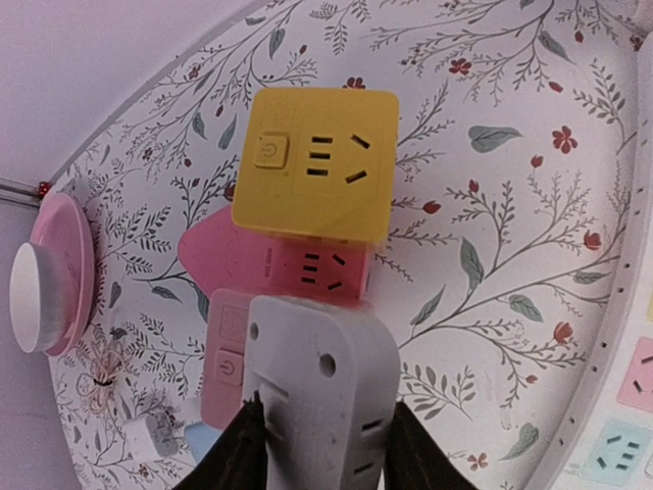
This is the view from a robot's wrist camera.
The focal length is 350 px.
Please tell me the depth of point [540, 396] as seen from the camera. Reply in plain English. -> Measured from the camera, point [540, 396] is 6.0 in away.
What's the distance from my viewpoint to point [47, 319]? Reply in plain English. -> From the viewpoint of this photo, point [47, 319] is 10.3 in away.
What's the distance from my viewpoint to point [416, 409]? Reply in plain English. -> Point [416, 409] lies at roughly 7.1 in from the camera.
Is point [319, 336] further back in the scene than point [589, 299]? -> No
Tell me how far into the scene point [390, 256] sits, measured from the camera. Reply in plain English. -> Relative to the camera, point [390, 256] sits at a depth of 7.9 in.
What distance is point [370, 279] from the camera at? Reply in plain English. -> Seen from the camera, point [370, 279] lies at a depth of 8.0 in.
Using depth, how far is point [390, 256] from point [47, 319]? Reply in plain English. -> Between point [390, 256] and point [47, 319], the distance is 12.7 in.
